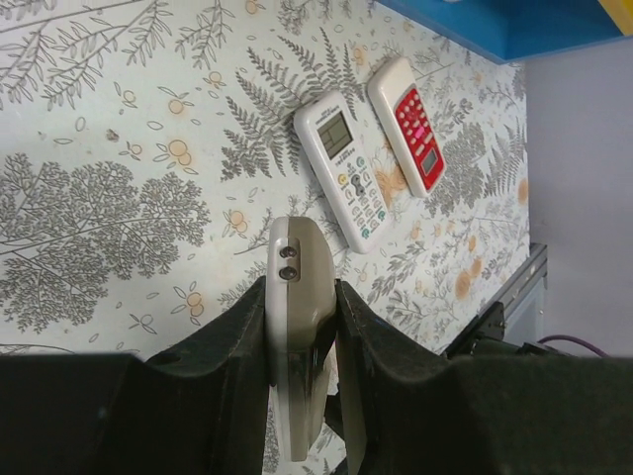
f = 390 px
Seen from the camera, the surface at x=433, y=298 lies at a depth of 0.459 meters.
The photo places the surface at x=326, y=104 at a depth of 0.280 meters.
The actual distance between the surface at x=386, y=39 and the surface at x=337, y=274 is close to 0.215 meters.
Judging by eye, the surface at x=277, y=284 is 0.113 meters from the camera.
